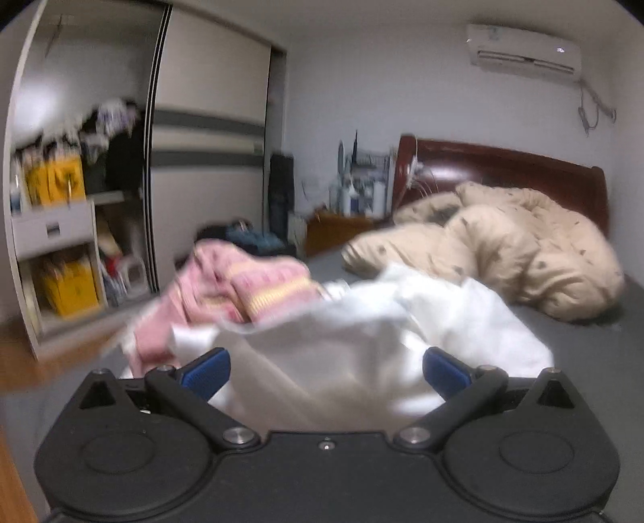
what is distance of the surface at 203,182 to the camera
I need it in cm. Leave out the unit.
172.1

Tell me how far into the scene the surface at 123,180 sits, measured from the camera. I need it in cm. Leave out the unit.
128.5

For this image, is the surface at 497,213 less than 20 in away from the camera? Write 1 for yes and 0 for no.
0

